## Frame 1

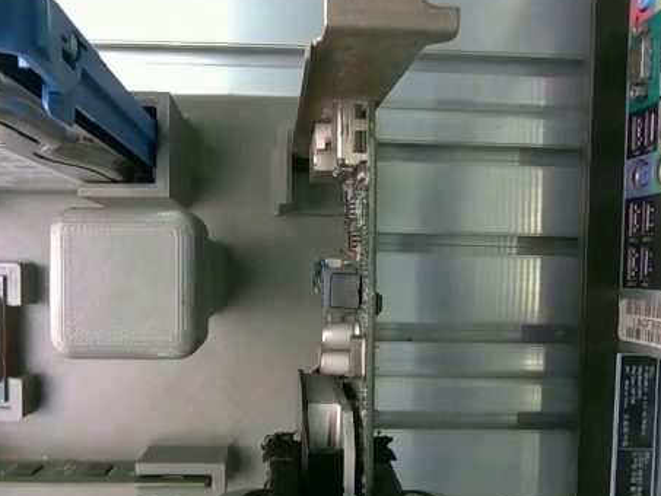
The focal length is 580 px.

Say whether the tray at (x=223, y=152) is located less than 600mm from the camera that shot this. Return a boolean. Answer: True
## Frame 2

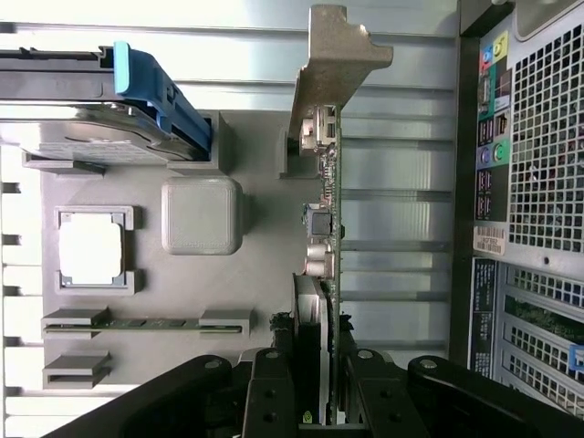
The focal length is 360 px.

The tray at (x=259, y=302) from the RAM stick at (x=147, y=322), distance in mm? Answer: 83
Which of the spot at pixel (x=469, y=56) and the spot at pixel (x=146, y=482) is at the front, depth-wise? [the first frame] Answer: spot at pixel (x=146, y=482)
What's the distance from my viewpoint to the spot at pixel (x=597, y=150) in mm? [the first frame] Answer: 247
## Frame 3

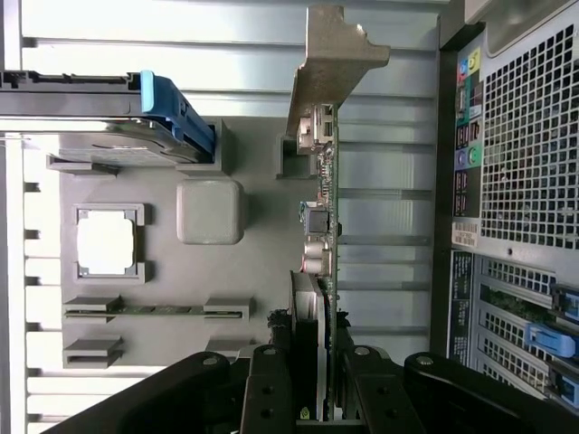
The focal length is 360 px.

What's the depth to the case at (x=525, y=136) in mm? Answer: 205
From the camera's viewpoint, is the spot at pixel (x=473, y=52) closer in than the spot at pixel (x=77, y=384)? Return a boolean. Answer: True
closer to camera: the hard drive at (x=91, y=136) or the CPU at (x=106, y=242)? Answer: hard drive
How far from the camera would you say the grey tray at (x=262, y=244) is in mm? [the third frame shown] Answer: 298
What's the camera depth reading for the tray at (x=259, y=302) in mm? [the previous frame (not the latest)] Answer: 275
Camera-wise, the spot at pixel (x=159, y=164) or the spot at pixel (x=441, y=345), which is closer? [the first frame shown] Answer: spot at pixel (x=159, y=164)
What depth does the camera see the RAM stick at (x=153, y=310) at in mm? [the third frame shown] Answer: 284
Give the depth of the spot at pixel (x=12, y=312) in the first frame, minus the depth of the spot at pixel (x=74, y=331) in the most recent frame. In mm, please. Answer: -65
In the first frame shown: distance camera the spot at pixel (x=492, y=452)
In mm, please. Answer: 257
